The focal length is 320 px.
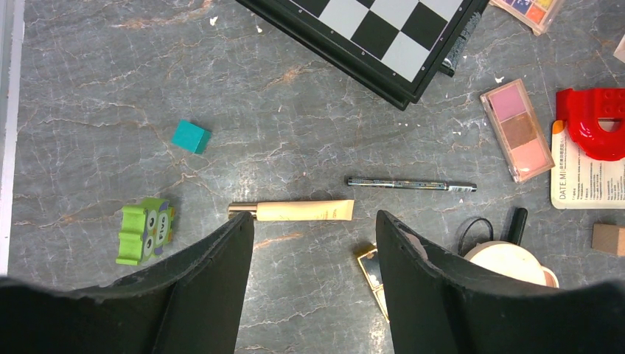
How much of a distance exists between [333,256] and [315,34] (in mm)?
223

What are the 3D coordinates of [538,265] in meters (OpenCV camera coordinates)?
(0.226, 0.090, 0.322)

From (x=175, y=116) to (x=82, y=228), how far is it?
148 mm

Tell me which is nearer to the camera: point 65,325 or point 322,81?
point 65,325

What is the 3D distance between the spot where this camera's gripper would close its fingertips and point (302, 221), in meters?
0.190

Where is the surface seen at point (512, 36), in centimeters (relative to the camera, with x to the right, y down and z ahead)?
(21.8, -15.8, 35.2)

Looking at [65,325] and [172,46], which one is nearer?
[65,325]

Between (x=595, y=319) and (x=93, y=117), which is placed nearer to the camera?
(x=595, y=319)

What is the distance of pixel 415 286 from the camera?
0.294 ft

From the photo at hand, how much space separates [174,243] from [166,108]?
5.46 inches

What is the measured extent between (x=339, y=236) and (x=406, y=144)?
0.402 ft

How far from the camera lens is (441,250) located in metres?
0.095

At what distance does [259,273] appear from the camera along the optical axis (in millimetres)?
334

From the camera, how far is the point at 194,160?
12.89 inches

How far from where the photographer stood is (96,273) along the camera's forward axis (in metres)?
0.321

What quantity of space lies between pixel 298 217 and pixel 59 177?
0.800 ft

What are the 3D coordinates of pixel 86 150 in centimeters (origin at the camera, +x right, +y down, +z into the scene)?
(-23.4, -2.8, 31.9)

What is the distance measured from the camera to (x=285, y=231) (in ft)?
1.100

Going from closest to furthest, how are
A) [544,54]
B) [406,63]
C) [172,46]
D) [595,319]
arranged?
[595,319] → [406,63] → [172,46] → [544,54]

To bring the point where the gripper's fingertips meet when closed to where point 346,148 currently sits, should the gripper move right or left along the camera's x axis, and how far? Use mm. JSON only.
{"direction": "right", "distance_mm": 33}

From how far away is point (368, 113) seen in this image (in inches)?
13.41

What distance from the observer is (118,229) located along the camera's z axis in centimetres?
32.2

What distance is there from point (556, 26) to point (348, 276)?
14.34 inches

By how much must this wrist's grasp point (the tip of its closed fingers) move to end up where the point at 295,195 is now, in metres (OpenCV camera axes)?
(-0.021, 0.000, 0.187)

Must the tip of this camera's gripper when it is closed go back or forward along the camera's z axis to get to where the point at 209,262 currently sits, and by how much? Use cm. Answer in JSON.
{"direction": "back", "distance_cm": 6.1}

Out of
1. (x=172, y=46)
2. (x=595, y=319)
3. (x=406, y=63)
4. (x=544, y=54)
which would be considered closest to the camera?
(x=595, y=319)

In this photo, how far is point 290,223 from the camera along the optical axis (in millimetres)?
335
